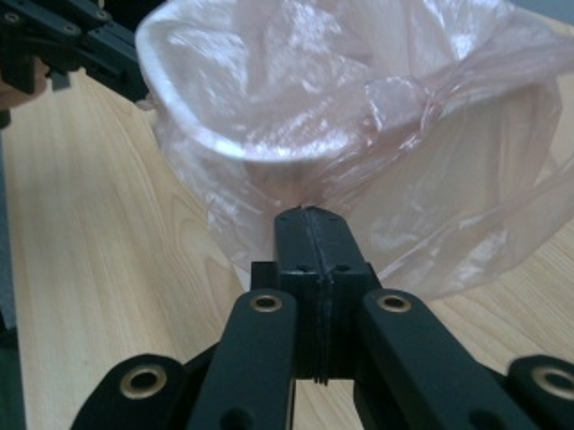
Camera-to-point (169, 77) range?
~13.7 centimeters
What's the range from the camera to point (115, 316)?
~24.7 centimeters
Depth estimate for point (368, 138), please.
~9.8 centimeters
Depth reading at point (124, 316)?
~24.6 centimeters
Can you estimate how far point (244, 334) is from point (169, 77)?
~10.7 centimeters
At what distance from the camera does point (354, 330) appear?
~7.8 centimeters
